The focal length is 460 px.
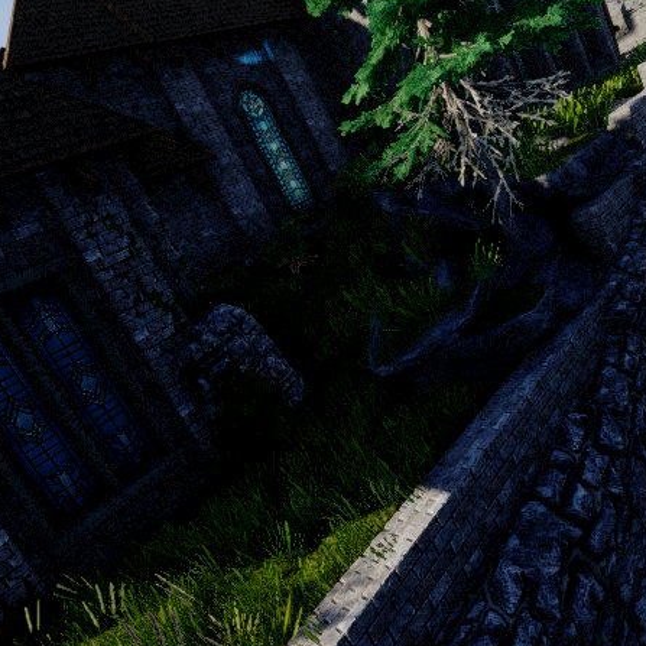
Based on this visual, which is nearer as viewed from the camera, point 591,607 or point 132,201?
point 591,607

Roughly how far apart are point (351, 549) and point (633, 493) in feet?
13.1

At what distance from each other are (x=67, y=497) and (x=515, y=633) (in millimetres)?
6366

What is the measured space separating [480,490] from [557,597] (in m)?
1.32

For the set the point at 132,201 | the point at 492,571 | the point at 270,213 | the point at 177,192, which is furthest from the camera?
the point at 270,213

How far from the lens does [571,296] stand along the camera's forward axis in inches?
309

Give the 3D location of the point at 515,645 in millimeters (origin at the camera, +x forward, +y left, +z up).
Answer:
(4844, -1952, -3273)

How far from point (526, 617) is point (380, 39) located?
893cm

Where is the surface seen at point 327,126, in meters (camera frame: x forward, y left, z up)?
(14.55, -0.12, 6.28)

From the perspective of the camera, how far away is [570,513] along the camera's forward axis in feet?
19.0

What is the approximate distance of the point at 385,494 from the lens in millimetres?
5844

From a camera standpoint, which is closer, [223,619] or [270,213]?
[223,619]

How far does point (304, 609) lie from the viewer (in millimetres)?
4776

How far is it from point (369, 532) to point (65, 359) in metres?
5.34

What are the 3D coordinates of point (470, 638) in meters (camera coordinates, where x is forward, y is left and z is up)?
(4.84, -1.50, -3.21)

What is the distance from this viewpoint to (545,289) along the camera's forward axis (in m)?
7.30

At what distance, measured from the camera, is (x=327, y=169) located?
14.5m

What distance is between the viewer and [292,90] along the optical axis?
13.9 metres

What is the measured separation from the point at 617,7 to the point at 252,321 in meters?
44.7

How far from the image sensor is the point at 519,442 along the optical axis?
6118 millimetres

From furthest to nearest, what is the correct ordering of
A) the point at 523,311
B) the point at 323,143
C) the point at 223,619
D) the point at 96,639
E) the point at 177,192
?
the point at 323,143, the point at 177,192, the point at 523,311, the point at 96,639, the point at 223,619

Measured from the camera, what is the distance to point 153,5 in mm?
12254

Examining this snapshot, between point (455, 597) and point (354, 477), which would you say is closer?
point (455, 597)
